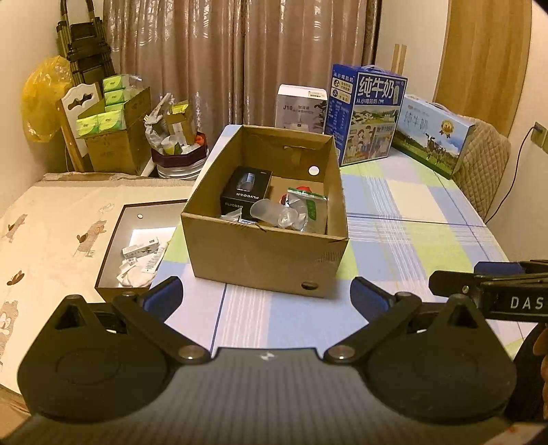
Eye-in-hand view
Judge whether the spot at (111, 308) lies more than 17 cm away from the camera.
no
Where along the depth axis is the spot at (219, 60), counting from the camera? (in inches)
Roughly 58.1 in from the viewpoint.
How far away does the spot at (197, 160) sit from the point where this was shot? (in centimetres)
Its depth is about 126.4 cm.
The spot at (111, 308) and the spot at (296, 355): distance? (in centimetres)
roughly 6.9 cm
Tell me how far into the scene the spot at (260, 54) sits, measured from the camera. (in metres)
1.439 m from the camera.
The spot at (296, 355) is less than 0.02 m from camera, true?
no
